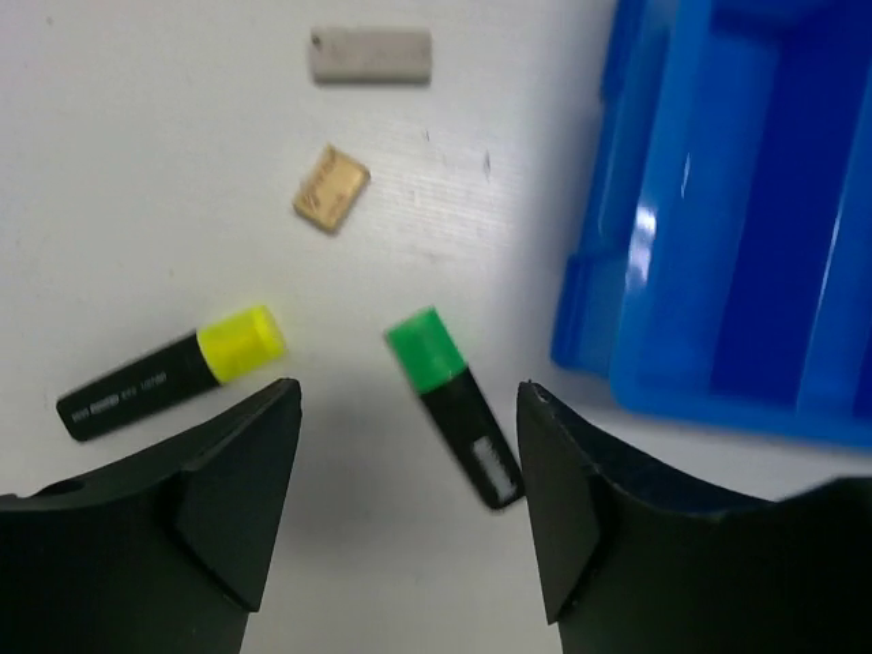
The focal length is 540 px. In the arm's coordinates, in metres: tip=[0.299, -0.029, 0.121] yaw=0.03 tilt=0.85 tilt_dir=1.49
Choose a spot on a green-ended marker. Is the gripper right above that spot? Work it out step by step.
Green-ended marker: at (443, 382)
Spot straight below the gripper: (388, 356)
Gap right in the picture ≈ 0.024 m
Gap up in the picture ≈ -0.011 m
Picture right, in the arm's axes = (cos(yaw), sin(yaw)) = (cos(0.03), sin(0.03)) = (1.000, 0.030)
Picture up, in the arm's axes = (-sin(yaw), cos(yaw)) = (-0.030, 1.000)
Move = gap right × picture right + gap up × picture up = 0.024 × (1.000, 0.030) + (-0.011) × (-0.030, 1.000) = (0.024, -0.010) m
Target = tip + move = (0.299, -0.029) + (0.024, -0.010) = (0.323, -0.039) m
Distance to move = √(0.024² + (-0.010)²) = 0.026 m
Lined up (within 0.02 m)? 0.026 ≥ 0.02, so no
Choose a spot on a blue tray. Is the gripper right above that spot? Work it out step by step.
Blue tray: at (715, 299)
Spot straight below the gripper: (388, 356)
Gap right in the picture ≈ 0.164 m
Gap up in the picture ≈ 0.028 m
Picture right, in the arm's axes = (cos(yaw), sin(yaw)) = (cos(0.03), sin(0.03)) = (1.000, 0.030)
Picture up, in the arm's axes = (-sin(yaw), cos(yaw)) = (-0.030, 1.000)
Move = gap right × picture right + gap up × picture up = 0.164 × (1.000, 0.030) + 0.028 × (-0.030, 1.000) = (0.163, 0.033) m
Target = tip + move = (0.299, -0.029) + (0.163, 0.033) = (0.462, 0.004) m
Distance to move = √(0.163² + 0.033²) = 0.166 m
Lined up (within 0.02 m)? 0.166 ≥ 0.02, so no
